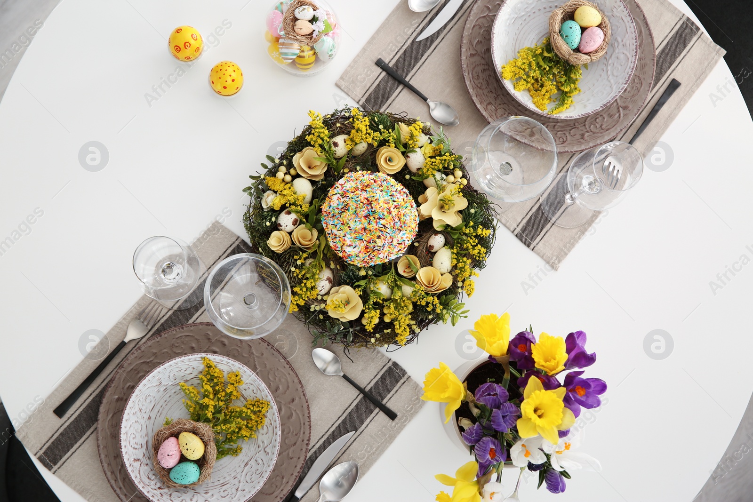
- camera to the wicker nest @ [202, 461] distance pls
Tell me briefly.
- That's 71.0 centimeters.
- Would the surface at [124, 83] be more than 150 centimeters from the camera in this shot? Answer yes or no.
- no
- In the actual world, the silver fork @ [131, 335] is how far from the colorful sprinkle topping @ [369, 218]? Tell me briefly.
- Around 37.1 centimeters, point to point.
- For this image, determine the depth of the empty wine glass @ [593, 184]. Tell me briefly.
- Looks like 80.6 centimeters.
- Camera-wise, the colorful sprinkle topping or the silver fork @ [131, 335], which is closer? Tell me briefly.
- The closer one is the colorful sprinkle topping.
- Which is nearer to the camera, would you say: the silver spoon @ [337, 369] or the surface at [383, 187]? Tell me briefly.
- The closer one is the surface at [383, 187].
